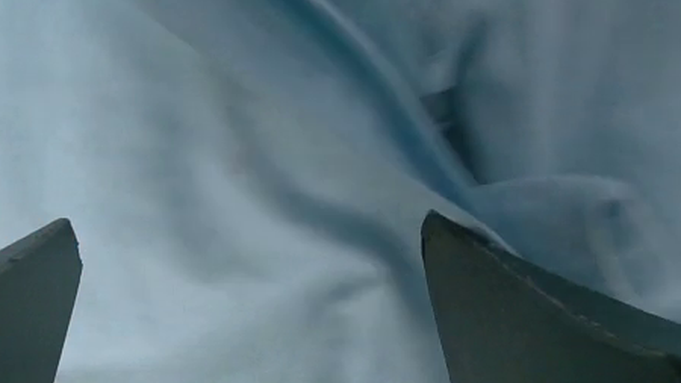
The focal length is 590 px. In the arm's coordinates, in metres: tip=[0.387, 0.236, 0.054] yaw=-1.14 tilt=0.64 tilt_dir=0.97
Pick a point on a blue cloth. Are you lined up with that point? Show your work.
Blue cloth: pixel (277, 24)
Spot straight below the gripper: (284, 195)
Offset right in the picture: about -0.002 m
Offset up in the picture: about 0.048 m
Picture right, in the arm's axes = (cos(yaw), sin(yaw)) = (cos(-1.14), sin(-1.14)) = (0.418, -0.909)
Picture up, in the arm's axes = (-sin(yaw), cos(yaw)) = (0.909, 0.418)
Move = offset right * picture right + offset up * picture up = -0.002 * (0.418, -0.909) + 0.048 * (0.909, 0.418) = (0.043, 0.022) m
New position = tip + move = (0.387, 0.236) + (0.043, 0.022) = (0.430, 0.258) m
Distance to move = sqrt(0.043^2 + 0.022^2) = 0.048 m
Lined up (within 0.02 m)? 0.048 >= 0.02, so no
